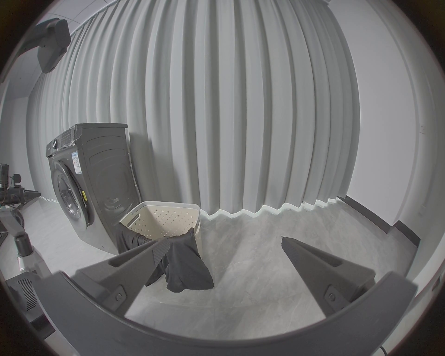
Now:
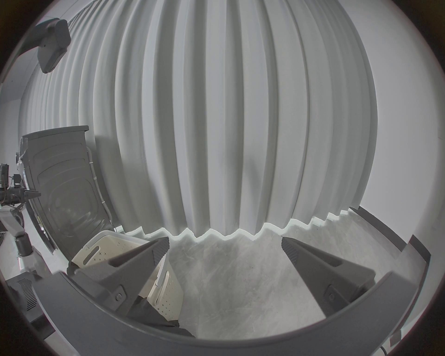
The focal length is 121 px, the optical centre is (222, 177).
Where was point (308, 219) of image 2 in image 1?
[298, 203]
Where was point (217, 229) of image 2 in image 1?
[226, 209]
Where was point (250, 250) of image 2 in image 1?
[252, 224]
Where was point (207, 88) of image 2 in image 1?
[221, 102]
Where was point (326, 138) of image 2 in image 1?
[309, 137]
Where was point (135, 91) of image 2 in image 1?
[165, 99]
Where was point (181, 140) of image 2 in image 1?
[202, 139]
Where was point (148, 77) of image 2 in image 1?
[177, 90]
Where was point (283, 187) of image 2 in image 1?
[276, 175]
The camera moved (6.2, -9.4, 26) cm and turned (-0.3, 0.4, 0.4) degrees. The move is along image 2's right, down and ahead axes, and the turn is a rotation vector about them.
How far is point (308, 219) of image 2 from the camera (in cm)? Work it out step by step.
In image 1: (298, 203)
Lens distortion: too large to triangulate
Depth ≈ 82.1 cm
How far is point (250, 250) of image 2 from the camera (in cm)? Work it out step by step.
In image 1: (252, 224)
Lens distortion: too large to triangulate
Depth ≈ 70.2 cm
